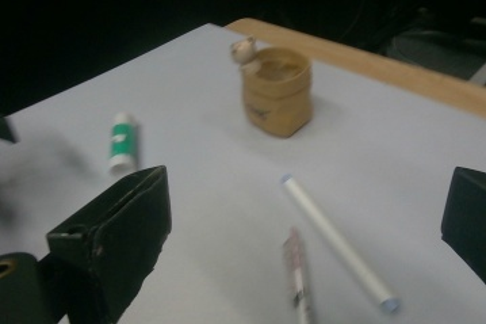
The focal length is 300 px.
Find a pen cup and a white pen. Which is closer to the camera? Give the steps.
Pen cup: at (276, 100), depth ≈ 30.6 cm
White pen: at (293, 246), depth ≈ 25.2 cm
Comparison: 25.2 < 30.6
Closer: white pen
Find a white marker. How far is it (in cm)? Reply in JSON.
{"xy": [378, 290], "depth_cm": 21.0}
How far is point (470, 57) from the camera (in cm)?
155.8
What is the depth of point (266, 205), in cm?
28.4
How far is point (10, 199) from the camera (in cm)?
32.2
